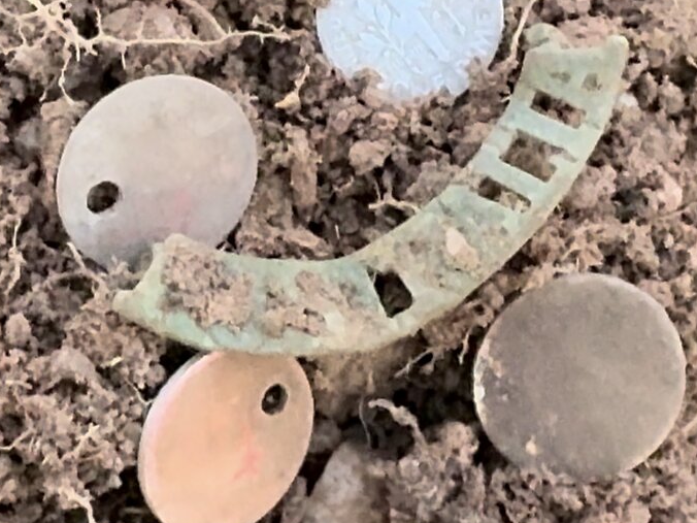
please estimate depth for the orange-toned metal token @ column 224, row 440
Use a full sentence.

From the lens, the orange-toned metal token @ column 224, row 440 is about 8 in away.

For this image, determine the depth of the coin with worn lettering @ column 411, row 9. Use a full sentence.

Seen from the camera, the coin with worn lettering @ column 411, row 9 lies at a depth of 9 in.

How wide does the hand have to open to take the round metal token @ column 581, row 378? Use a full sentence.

A gripper closing on the round metal token @ column 581, row 378 needs an opening of about 1 in.

